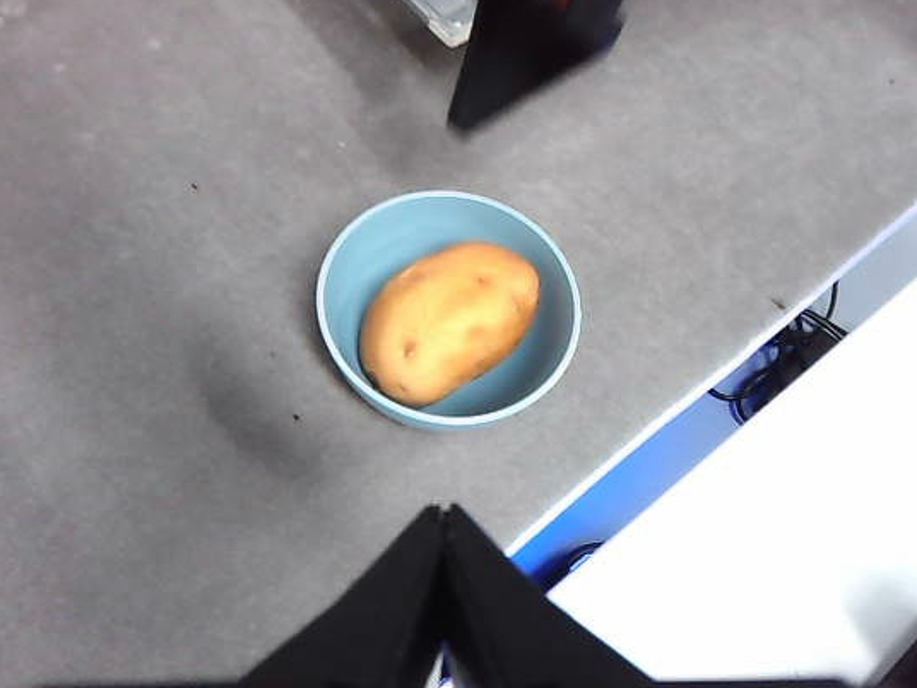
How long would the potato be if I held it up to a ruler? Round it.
9 cm
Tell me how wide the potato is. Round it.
6 cm
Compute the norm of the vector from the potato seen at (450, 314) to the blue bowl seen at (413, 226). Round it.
6 cm
